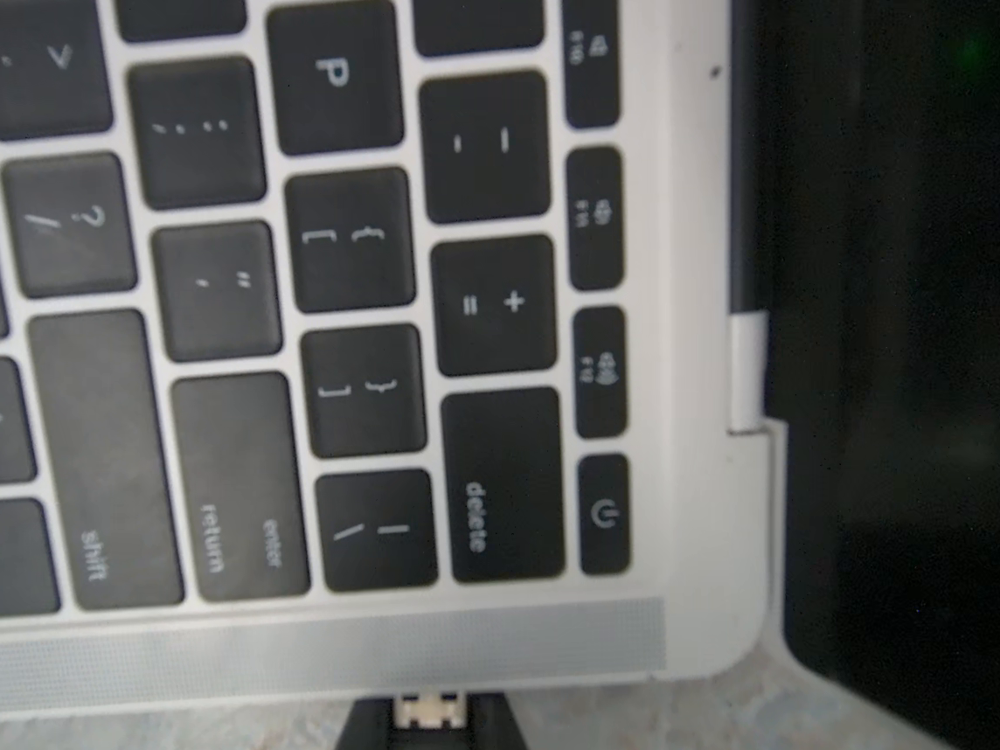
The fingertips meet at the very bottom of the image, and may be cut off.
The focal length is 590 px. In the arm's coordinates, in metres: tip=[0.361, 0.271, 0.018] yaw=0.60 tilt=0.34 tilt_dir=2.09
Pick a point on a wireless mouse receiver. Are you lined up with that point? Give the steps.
Wireless mouse receiver: at (429, 747)
Where the gripper would land: (441, 718)
Gap right in the picture ≈ -0.002 m
Gap up in the picture ≈ -0.005 m
Picture right, in the arm's axes = (cos(yaw), sin(yaw)) = (cos(0.60), sin(0.60)) = (0.825, 0.565)
Picture up, in the arm's axes = (-sin(yaw), cos(yaw)) = (-0.565, 0.825)
Move = gap right · picture right + gap up · picture up = -0.002 · (0.825, 0.565) + (-0.005) · (-0.565, 0.825) = (0.001, -0.005) m
New position = tip + move = (0.361, 0.271) + (0.001, -0.005) = (0.362, 0.266) m
Distance to move = √(0.001² + (-0.005)²) = 0.005 m
Lined up (within 0.02 m)? 0.005 < 0.02, so yes
